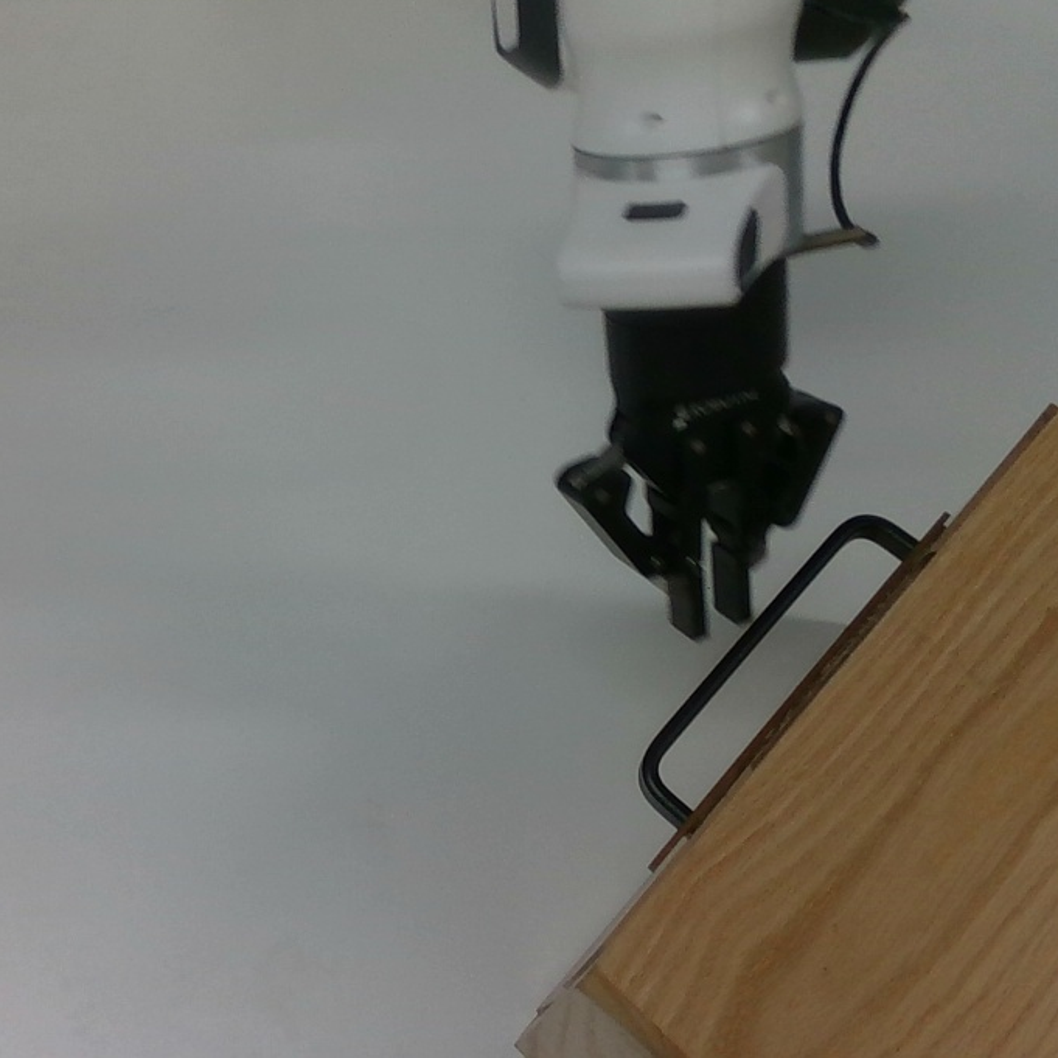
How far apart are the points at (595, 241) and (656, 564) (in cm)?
16.5
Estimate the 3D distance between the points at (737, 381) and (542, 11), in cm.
16.4
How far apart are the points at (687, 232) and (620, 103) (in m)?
0.06
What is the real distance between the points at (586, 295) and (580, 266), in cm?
1.2
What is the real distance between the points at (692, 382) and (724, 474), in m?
0.07
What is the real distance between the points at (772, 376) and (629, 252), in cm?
10.9
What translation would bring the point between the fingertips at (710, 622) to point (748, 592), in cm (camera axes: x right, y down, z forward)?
1.4, -1.5, -1.3
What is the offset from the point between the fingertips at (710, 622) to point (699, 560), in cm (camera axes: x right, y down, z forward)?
-1.1, -3.0, -3.3
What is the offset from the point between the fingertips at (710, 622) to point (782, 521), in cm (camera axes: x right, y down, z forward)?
2.8, -4.7, -2.3
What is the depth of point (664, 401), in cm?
56.9
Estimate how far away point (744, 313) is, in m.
0.54
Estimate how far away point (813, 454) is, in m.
0.61
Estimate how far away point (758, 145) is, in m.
0.50
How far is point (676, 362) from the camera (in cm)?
54.6
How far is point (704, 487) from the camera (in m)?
0.59
